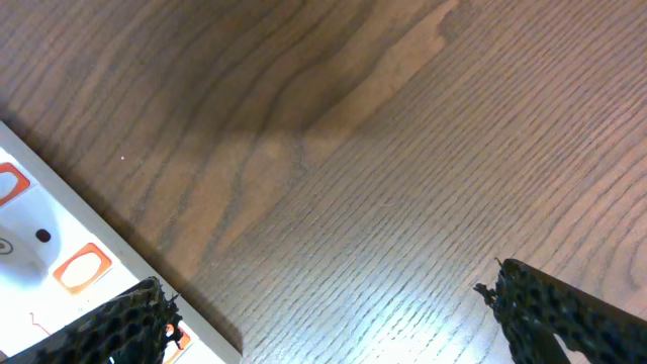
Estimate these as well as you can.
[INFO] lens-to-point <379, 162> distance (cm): 18.1
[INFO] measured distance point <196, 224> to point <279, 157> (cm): 5.8
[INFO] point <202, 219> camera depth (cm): 17.9
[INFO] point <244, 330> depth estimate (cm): 18.2
